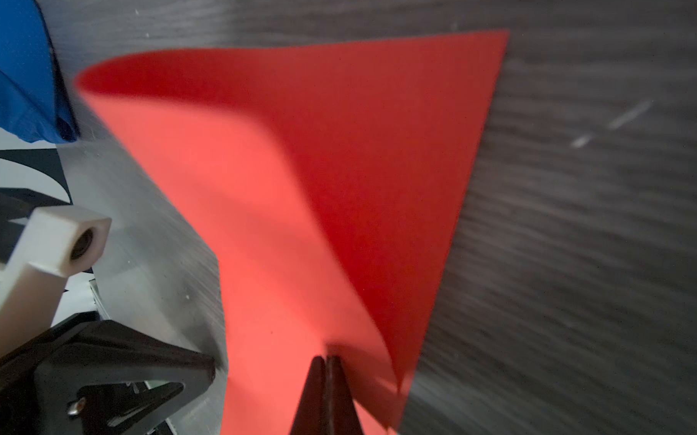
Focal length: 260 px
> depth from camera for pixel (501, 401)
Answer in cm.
6.2 cm
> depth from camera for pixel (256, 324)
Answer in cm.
11.6 cm
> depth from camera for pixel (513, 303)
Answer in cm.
5.6 cm
